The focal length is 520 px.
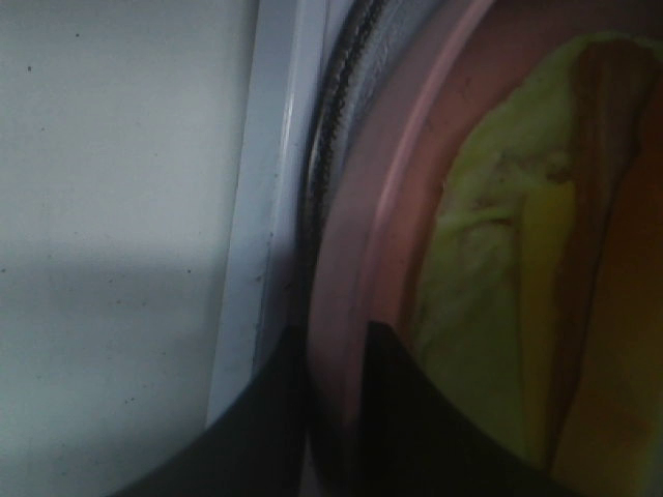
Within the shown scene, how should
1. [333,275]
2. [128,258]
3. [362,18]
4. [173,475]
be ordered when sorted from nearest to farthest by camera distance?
[173,475]
[333,275]
[362,18]
[128,258]

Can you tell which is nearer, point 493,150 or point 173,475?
point 173,475

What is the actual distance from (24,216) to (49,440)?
67mm

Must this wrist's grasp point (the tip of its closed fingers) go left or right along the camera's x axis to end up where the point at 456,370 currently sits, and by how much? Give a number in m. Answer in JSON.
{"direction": "right", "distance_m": 0.033}

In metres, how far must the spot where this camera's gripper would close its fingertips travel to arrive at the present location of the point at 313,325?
0.020

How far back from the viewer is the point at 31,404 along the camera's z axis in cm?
15.2

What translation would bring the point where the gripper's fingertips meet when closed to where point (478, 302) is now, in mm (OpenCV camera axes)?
(39, -11, 18)

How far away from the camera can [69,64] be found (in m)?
0.150

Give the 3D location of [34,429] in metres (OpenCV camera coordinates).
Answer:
(-0.087, 0.059, 0.153)

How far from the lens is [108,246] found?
15.8cm

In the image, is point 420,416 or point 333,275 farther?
point 333,275

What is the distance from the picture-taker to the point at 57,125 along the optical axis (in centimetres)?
15.0

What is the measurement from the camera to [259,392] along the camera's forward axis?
86 millimetres

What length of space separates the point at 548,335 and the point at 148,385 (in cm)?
12.1

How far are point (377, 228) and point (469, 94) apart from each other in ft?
0.199

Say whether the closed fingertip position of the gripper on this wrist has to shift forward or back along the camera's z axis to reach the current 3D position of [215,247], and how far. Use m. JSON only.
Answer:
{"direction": "forward", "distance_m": 0.051}

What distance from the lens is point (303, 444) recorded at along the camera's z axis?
9.9cm

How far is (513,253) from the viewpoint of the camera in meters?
0.141

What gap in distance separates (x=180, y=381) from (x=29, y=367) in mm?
44

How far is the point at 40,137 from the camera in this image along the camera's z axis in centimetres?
14.9

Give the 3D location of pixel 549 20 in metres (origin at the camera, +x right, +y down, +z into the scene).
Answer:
(0.059, -0.056, 0.141)

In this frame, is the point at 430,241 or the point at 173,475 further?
the point at 430,241

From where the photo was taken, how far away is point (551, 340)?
0.140m

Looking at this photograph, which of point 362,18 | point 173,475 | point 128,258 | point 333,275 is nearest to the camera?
point 173,475

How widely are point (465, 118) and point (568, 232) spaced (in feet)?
0.139

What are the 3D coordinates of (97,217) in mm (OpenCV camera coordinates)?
(-70, -3, 157)
